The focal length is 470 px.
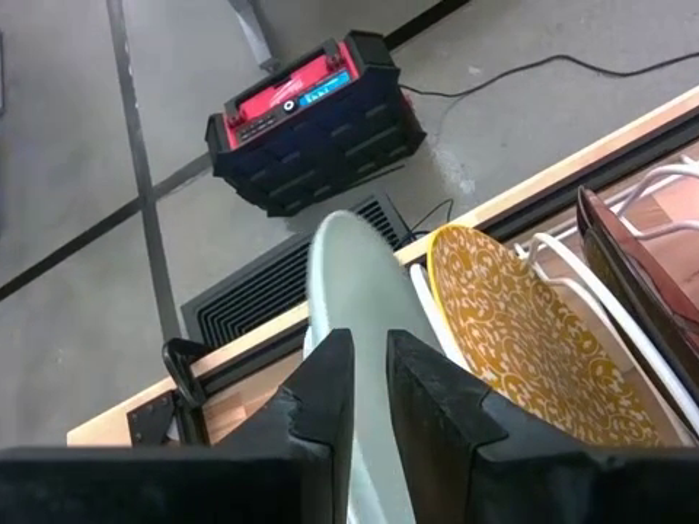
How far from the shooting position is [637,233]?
1.133 feet

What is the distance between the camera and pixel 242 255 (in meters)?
1.54

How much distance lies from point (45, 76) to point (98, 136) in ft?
2.21

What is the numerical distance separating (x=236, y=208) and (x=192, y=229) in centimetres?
18.9

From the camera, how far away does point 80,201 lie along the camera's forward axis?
1.95 m

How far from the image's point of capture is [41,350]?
1.77m

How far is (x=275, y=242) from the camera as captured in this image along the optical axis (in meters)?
1.51

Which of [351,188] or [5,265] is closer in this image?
[351,188]

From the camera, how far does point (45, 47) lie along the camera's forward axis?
2439mm

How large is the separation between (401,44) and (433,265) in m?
1.55

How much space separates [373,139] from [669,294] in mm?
1064

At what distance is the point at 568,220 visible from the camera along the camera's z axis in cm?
39.8

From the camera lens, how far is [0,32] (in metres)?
2.68

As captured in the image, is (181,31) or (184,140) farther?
(181,31)

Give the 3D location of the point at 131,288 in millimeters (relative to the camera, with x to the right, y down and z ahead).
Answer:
(-799, 99, 1687)

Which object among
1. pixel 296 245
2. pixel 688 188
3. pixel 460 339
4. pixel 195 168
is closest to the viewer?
pixel 460 339

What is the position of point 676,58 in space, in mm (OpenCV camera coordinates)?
(850, -529, 1264)
